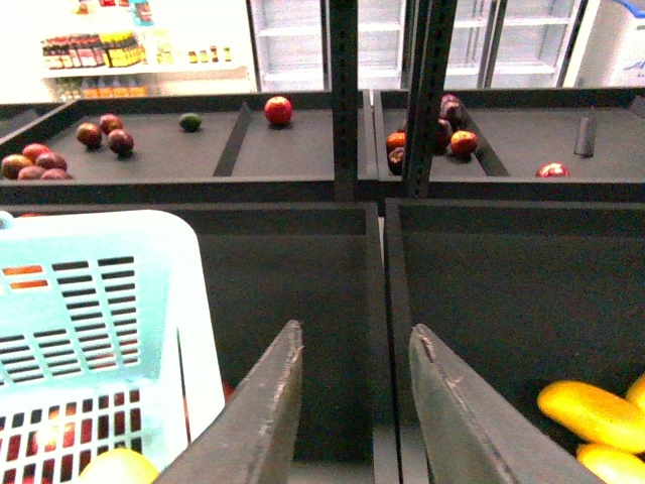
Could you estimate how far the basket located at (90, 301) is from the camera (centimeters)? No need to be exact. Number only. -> 36
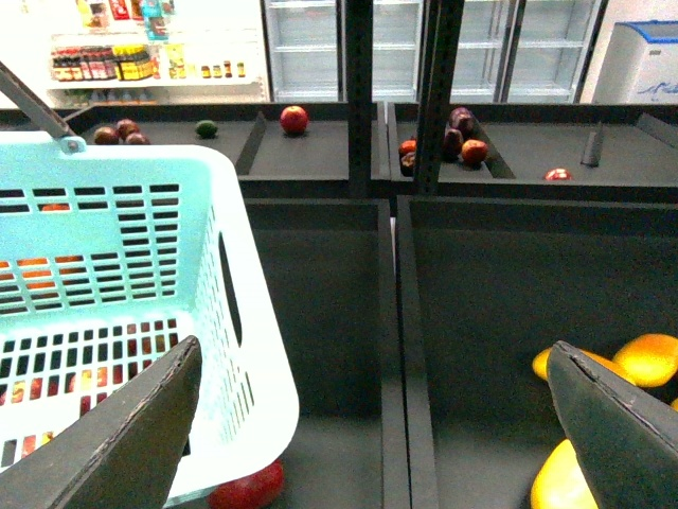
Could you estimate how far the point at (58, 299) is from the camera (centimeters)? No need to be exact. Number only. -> 40
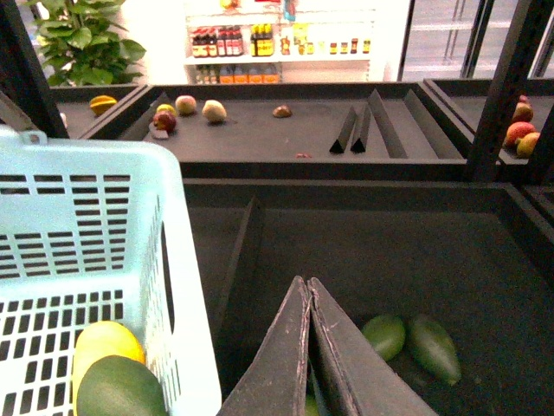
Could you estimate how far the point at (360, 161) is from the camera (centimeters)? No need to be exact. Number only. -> 87
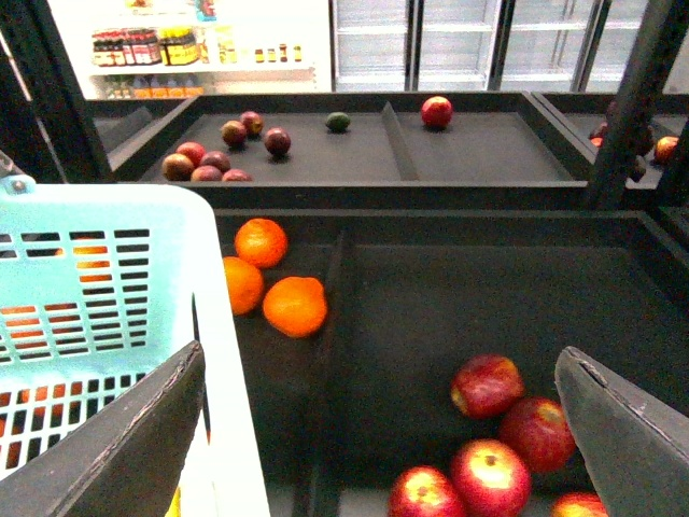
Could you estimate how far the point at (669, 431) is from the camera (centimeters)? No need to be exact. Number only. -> 7
